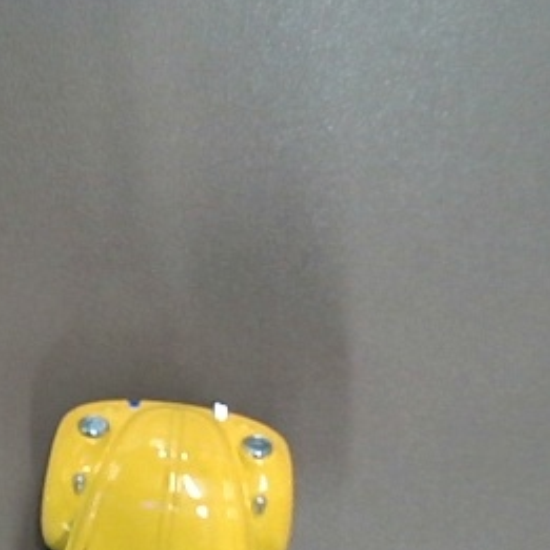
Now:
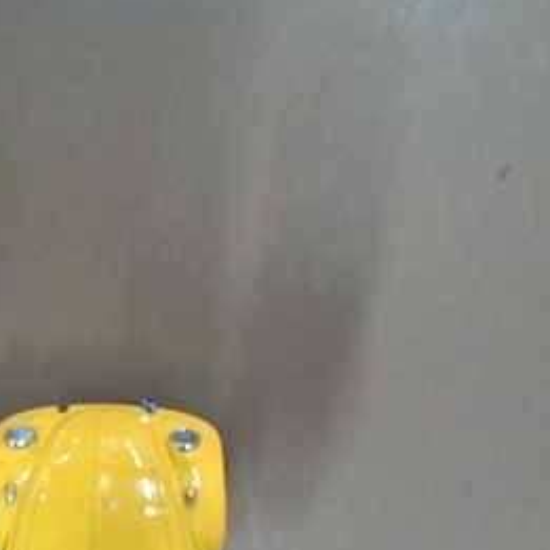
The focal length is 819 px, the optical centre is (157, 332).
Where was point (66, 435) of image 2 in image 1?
moved
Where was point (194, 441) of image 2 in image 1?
moved
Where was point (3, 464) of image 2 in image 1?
moved
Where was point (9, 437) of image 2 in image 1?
moved
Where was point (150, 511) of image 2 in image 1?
moved
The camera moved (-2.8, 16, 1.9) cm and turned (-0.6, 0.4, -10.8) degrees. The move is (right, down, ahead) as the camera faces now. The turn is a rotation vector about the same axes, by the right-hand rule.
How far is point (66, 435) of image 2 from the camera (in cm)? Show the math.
Match in image 1: it moved, so can't triangulate
Depth by eye ≈ 14.4 cm
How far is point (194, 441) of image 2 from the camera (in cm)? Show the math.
Match in image 1: it moved, so can't triangulate
Depth by eye ≈ 14.8 cm
